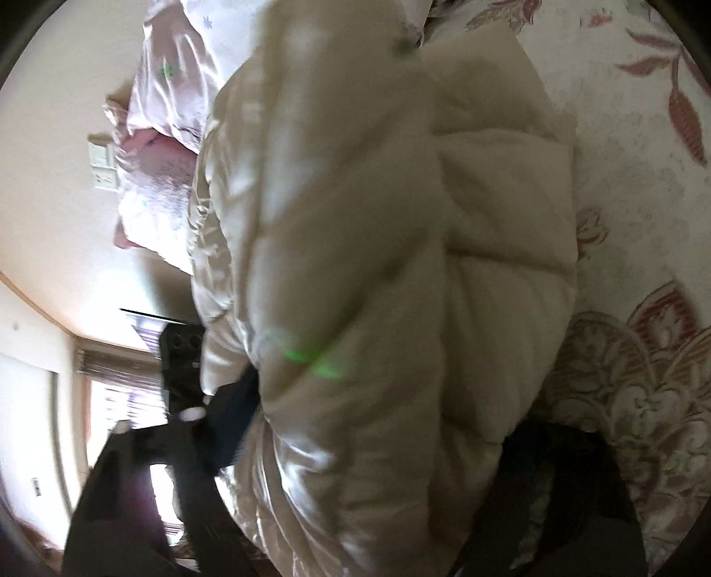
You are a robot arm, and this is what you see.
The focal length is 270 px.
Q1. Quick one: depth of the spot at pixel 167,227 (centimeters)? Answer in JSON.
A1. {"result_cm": 45.6}

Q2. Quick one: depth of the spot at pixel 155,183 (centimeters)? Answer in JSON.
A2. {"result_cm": 36.3}

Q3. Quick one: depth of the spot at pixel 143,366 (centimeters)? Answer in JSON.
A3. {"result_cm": 194.8}

